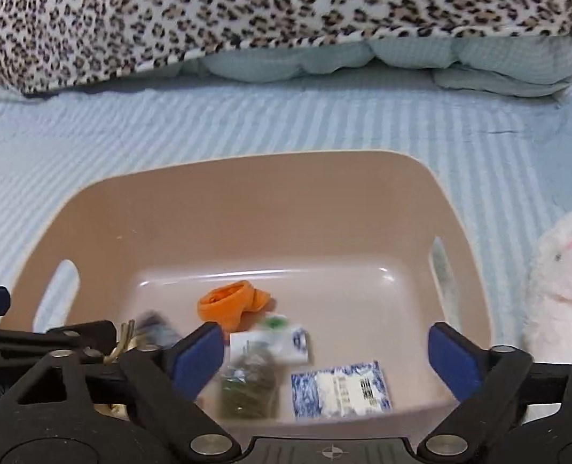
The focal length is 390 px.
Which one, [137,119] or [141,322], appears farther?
[137,119]

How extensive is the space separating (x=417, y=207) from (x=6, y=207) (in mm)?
541

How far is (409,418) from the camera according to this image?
151mm

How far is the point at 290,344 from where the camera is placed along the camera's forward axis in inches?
12.08

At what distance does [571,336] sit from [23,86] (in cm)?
99.6

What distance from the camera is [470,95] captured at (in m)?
0.59

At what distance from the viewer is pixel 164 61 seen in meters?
0.64

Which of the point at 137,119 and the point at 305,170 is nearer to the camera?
the point at 305,170

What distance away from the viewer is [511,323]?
29.3 centimetres

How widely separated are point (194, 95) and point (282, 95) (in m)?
0.15

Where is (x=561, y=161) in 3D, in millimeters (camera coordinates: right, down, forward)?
(373, -100, 446)

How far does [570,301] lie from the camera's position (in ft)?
0.73

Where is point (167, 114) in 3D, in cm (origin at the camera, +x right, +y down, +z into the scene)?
(-19.3, -18.6, 60.2)

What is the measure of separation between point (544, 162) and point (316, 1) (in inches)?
15.64

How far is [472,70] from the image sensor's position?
1.944 ft

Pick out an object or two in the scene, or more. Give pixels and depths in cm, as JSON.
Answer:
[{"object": "orange cloth", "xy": [233, 300], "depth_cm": 31.2}, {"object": "seed bag", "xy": [249, 383], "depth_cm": 27.5}, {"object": "blue patterned packet", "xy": [342, 391], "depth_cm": 25.3}, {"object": "tan plastic basket", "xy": [249, 183], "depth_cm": 31.8}, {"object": "cartoon box", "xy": [155, 324], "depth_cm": 30.2}]

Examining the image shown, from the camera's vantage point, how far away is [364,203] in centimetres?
32.0

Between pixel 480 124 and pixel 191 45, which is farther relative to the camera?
pixel 191 45
